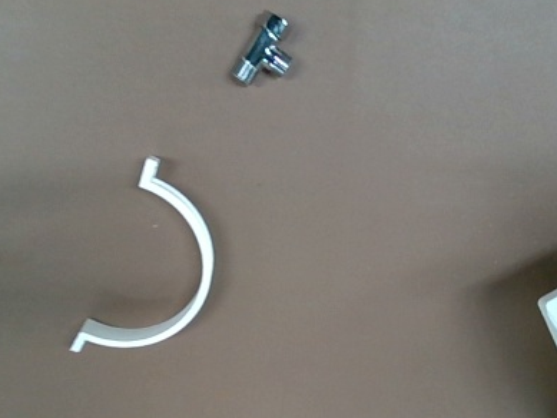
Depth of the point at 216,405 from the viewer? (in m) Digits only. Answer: 0.538
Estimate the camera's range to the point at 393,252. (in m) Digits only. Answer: 0.516
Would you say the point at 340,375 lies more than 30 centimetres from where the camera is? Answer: yep
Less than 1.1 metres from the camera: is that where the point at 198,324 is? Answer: yep
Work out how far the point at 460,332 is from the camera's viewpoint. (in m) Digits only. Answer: 0.538
